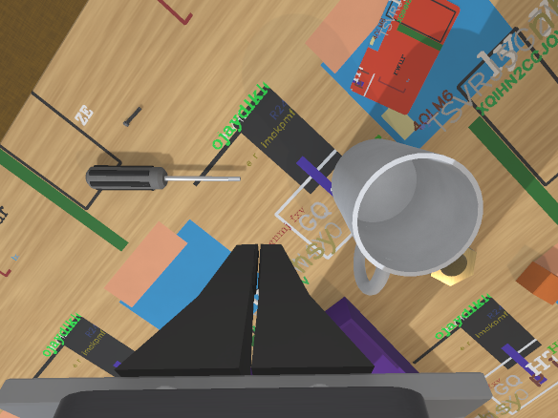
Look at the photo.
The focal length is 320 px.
I need to know: is the card seen at (404,47) over 7in from the camera? Return a boolean. true
Ranking the bolt seen at (132,116) and the spot at pixel (88,282) by distance from the camera, which comes out farther? the spot at pixel (88,282)
Compute the depth of the block seen at (543,283) in camera coordinates. 11.1in
Estimate how far from the lens the nut seen at (458,268) is. 11.5in
